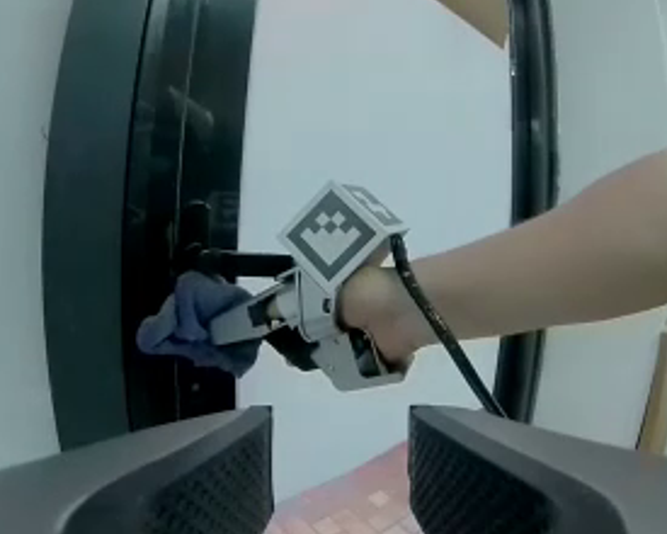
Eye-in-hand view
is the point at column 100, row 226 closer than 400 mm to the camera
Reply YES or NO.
YES
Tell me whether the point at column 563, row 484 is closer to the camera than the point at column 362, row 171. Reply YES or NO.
YES
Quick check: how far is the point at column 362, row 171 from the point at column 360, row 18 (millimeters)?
approximately 228 mm
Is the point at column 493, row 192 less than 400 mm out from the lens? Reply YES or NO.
NO
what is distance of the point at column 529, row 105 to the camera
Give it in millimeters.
approximately 810 mm
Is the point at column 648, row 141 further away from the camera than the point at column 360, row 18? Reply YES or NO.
YES
